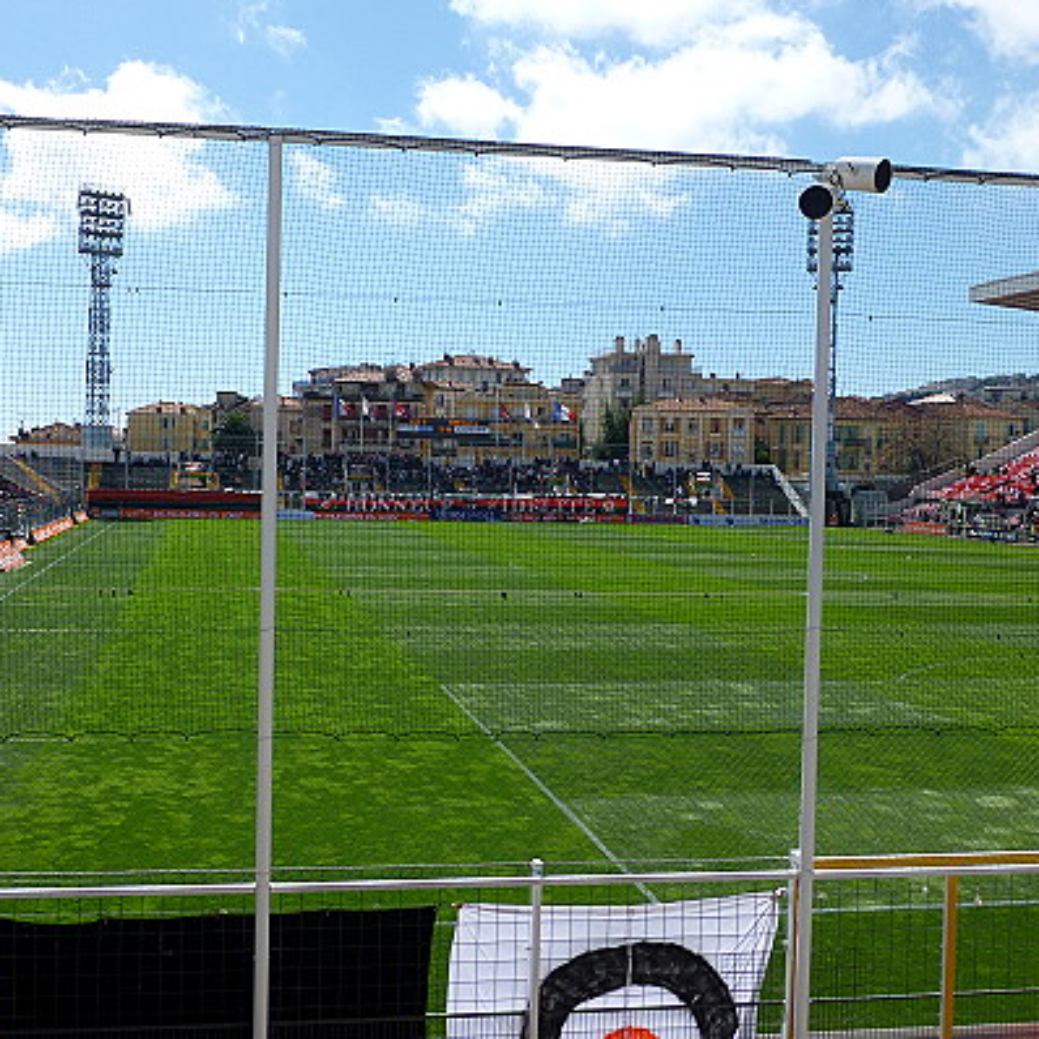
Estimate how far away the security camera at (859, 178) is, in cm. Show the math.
Endpoints: (824, 171), (893, 173)
Real size ≈ 24.1 cm
Size in the image = √((893 - 824)² + (173 - 171)²) = 69 px
Focal length ≈ 1250 px
Depth = focal length × real size / size in the image = 1250 × 24.1 / 69 = 436.6 cm
